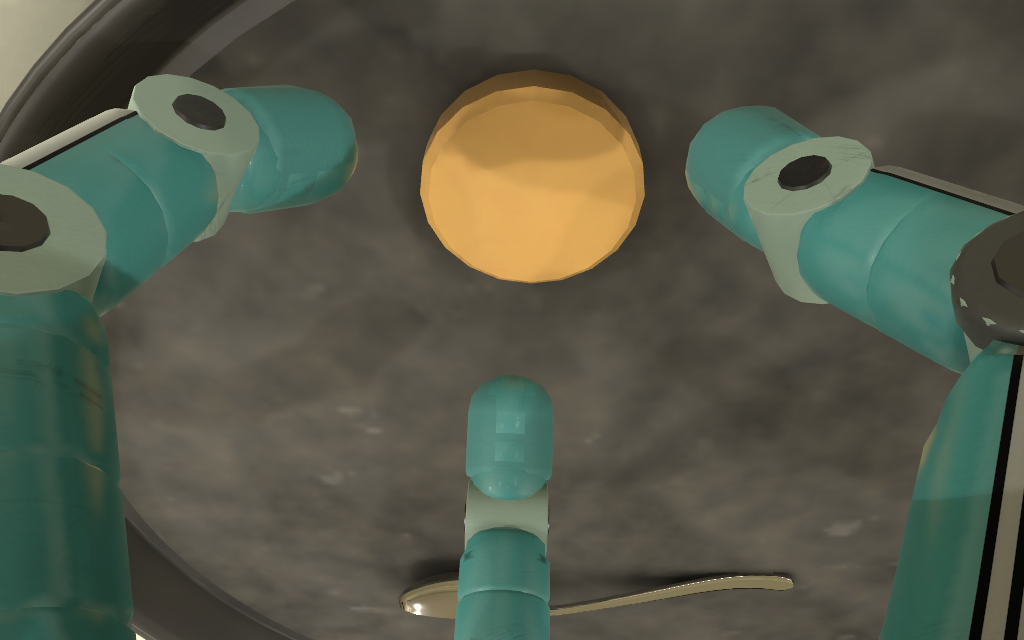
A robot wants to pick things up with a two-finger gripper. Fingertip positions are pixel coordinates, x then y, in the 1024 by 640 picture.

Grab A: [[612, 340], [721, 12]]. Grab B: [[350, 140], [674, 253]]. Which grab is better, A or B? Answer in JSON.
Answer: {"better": "B", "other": "slips"}

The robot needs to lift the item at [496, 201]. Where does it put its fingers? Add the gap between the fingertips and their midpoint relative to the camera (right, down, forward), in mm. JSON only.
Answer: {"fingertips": [[373, 171], [689, 174]], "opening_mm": 68, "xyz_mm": [4, -32, 162]}

